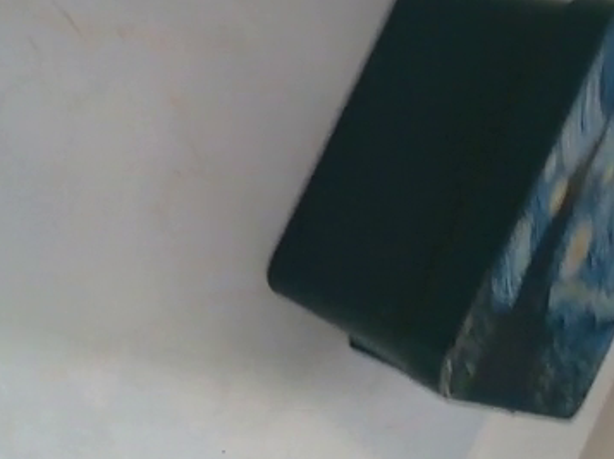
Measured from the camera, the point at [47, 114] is 15.4 cm away.
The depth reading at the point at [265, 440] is 26.6 cm.
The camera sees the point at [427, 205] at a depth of 20.2 cm.
